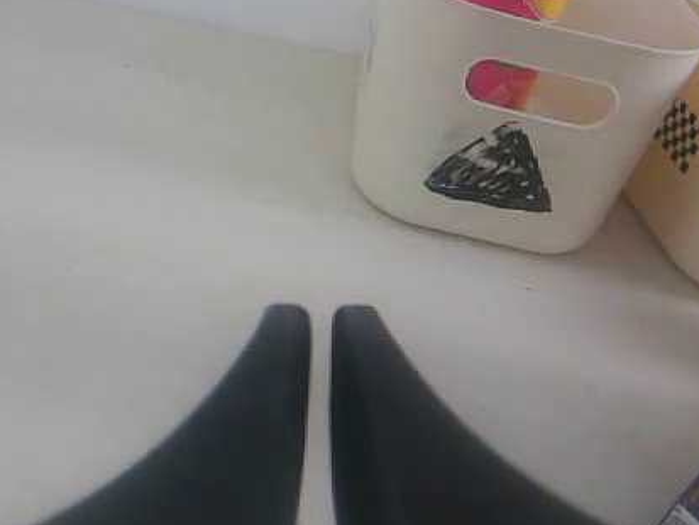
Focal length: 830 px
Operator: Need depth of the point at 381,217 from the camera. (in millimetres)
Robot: approximately 500 millimetres
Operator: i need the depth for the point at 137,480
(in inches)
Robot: approximately 2.9 inches
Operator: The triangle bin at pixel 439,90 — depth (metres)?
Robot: approximately 0.429 metres
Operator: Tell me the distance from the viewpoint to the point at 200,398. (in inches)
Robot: approximately 14.2 inches
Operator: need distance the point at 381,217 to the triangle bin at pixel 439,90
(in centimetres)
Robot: approximately 9.9 centimetres
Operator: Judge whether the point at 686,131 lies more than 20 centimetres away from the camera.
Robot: yes
